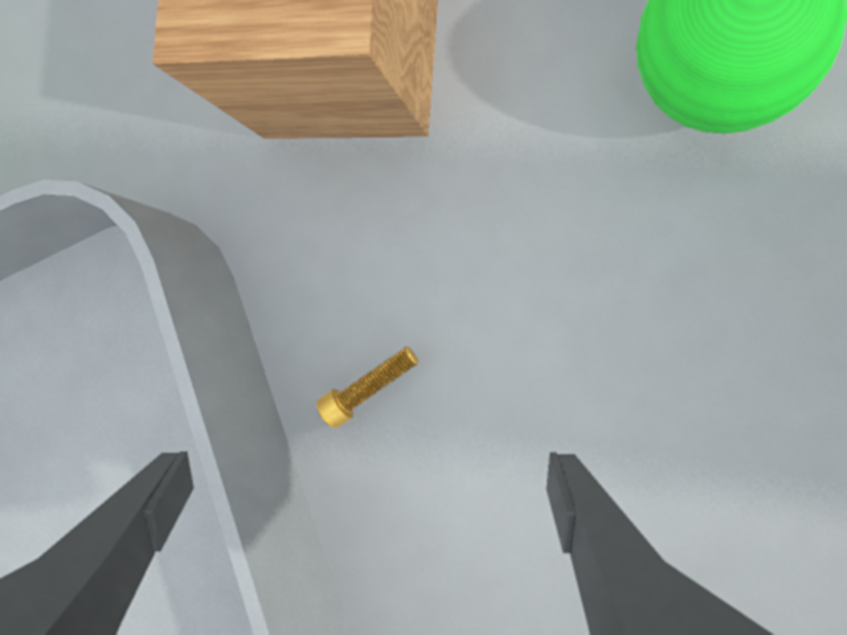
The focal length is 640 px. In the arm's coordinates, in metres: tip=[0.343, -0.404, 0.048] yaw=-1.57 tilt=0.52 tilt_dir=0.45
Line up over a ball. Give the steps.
Ball: at (736, 58)
Spot straight below the gripper: (423, 440)
Offset right in the picture: about 0.070 m
Offset up in the picture: about 0.079 m
Picture right, in the arm's axes = (cos(yaw), sin(yaw)) = (cos(-1.57), sin(-1.57)) = (0.001, -1.000)
Picture up, in the arm's axes = (-sin(yaw), cos(yaw)) = (1.000, 0.001)
Move = offset right * picture right + offset up * picture up = 0.070 * (0.001, -1.000) + 0.079 * (1.000, 0.001) = (0.079, -0.070) m
New position = tip + move = (0.343, -0.404) + (0.079, -0.070) = (0.422, -0.474) m
Distance to move = sqrt(0.079^2 + (-0.070)^2) = 0.106 m
Lined up to begin with (within 0.02 m)? 0.106 >= 0.02, so no
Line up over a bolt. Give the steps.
Bolt: at (364, 388)
Spot straight below the gripper: (423, 440)
Offset right in the picture: about -0.014 m
Offset up in the picture: about 0.014 m
Picture right, in the arm's axes = (cos(yaw), sin(yaw)) = (cos(-1.57), sin(-1.57)) = (0.001, -1.000)
Picture up, in the arm's axes = (-sin(yaw), cos(yaw)) = (1.000, 0.001)
Move = offset right * picture right + offset up * picture up = -0.014 * (0.001, -1.000) + 0.014 * (1.000, 0.001) = (0.014, 0.014) m
New position = tip + move = (0.343, -0.404) + (0.014, 0.014) = (0.357, -0.390) m
Distance to move = sqrt(0.014^2 + 0.014^2) = 0.01980 m
Lined up to begin with (within 0.02 m)? 0.01980 < 0.02, so yes
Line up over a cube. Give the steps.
Cube: at (306, 64)
Spot straight below the gripper: (423, 440)
Offset right in the picture: about -0.013 m
Offset up in the picture: about 0.082 m
Picture right, in the arm's axes = (cos(yaw), sin(yaw)) = (cos(-1.57), sin(-1.57)) = (0.001, -1.000)
Picture up, in the arm's axes = (-sin(yaw), cos(yaw)) = (1.000, 0.001)
Move = offset right * picture right + offset up * picture up = -0.013 * (0.001, -1.000) + 0.082 * (1.000, 0.001) = (0.082, 0.013) m
New position = tip + move = (0.343, -0.404) + (0.082, 0.013) = (0.425, -0.391) m
Distance to move = sqrt(0.082^2 + 0.013^2) = 0.083 m
Lined up to begin with (within 0.02 m)? 0.083 >= 0.02, so no
